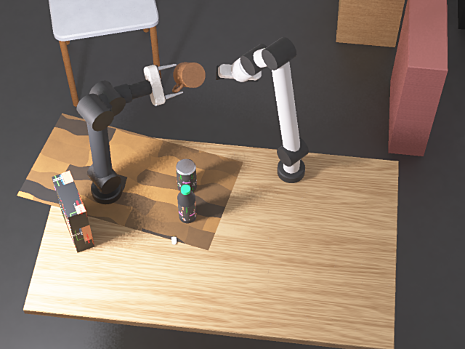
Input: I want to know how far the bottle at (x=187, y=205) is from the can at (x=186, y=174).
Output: The distance is about 12cm.
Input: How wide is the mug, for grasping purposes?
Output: The mug: about 10cm.
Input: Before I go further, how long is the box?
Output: Around 27cm long.
